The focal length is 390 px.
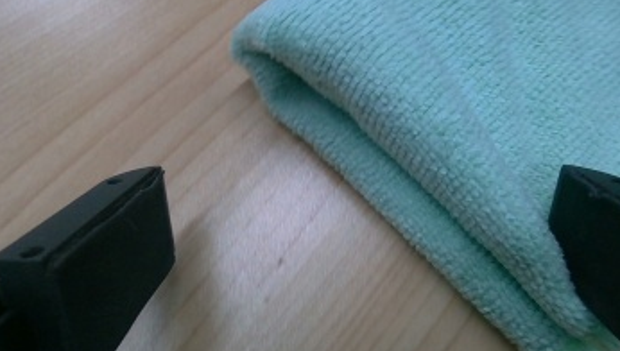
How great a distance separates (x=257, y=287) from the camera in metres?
0.097

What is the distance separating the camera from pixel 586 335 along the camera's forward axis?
2.96 inches

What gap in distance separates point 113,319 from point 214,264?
34 mm

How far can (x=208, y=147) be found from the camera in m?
0.115

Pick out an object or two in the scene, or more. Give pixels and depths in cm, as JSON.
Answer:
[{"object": "folded green cloth", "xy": [490, 122], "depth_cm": 9.1}]

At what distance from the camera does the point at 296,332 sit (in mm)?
93

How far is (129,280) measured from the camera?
0.236ft

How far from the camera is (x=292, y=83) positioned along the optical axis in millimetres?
104

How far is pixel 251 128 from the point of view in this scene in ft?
0.386

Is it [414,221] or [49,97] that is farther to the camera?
[49,97]

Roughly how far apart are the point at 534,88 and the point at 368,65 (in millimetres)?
47

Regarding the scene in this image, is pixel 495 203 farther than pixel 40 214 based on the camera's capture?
No

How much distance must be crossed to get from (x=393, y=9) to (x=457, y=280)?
64mm

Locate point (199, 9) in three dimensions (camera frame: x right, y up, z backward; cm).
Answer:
(-3.8, 5.8, -14.0)

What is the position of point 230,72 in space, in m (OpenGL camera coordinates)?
(-0.025, 0.033, -0.127)

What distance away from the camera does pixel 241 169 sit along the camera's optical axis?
11.2 cm

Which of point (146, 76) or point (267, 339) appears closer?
point (267, 339)
